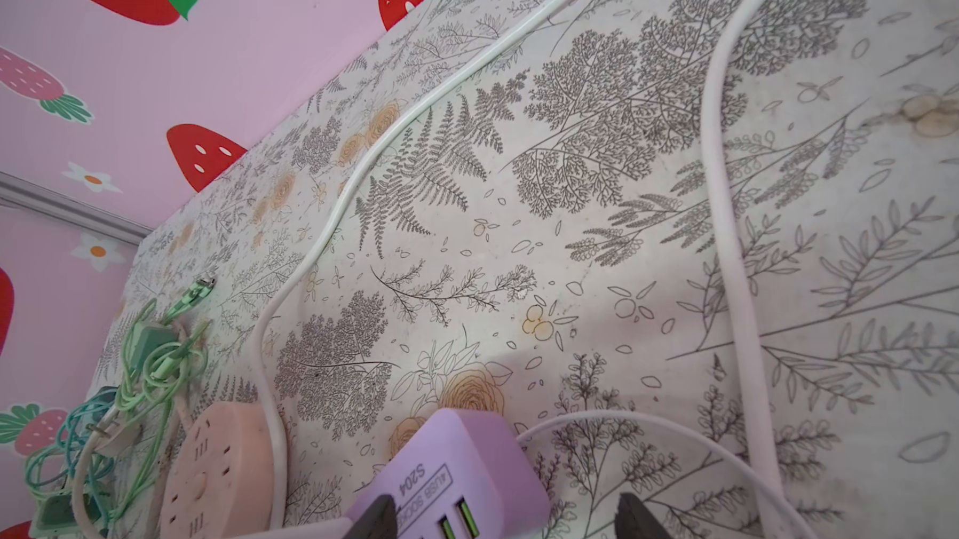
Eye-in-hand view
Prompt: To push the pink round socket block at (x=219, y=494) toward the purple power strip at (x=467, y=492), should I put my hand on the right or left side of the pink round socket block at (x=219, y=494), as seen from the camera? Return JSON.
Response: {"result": "left"}

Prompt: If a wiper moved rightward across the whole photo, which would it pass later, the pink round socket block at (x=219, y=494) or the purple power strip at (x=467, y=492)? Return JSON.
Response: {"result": "the purple power strip"}

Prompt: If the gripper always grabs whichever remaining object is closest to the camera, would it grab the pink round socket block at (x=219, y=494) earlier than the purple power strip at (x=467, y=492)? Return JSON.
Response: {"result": "no"}

